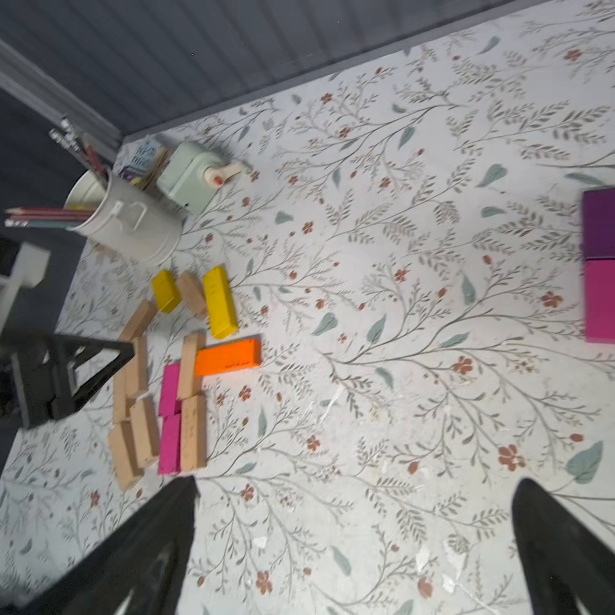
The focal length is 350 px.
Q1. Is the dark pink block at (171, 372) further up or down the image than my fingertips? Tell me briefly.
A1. The dark pink block at (171, 372) is further up in the image.

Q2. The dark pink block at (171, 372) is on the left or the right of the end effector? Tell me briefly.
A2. Going by the photo, left.

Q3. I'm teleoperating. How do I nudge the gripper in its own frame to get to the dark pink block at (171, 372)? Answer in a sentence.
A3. It's 238 mm left, 184 mm down and 292 mm forward.

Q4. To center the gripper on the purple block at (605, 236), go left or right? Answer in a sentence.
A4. For the purple block at (605, 236), it's right.

